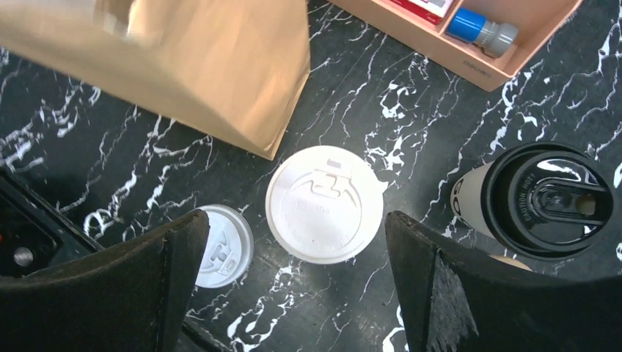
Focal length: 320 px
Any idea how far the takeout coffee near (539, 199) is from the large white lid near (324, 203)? I'd say 15.2 cm.
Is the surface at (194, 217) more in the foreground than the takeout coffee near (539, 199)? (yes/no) yes
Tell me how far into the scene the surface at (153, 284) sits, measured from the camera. The surface at (153, 284) sits about 9.9 cm away.
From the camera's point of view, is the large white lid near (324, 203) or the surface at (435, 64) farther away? the surface at (435, 64)
